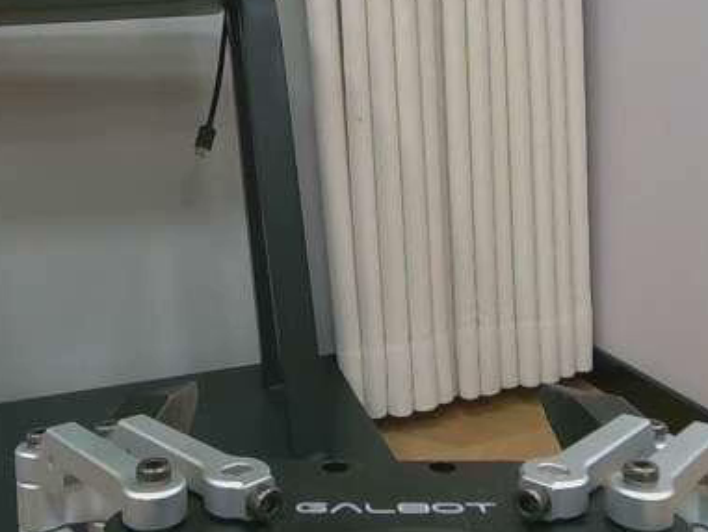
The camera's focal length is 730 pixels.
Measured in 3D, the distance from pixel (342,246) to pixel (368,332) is 4.7 inches.
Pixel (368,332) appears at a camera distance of 37.8 inches.
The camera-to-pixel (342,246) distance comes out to 36.6 inches.
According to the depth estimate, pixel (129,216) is 38.6 inches from the camera.
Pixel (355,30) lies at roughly 34.3 inches from the camera.
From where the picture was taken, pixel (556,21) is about 36.8 inches away.
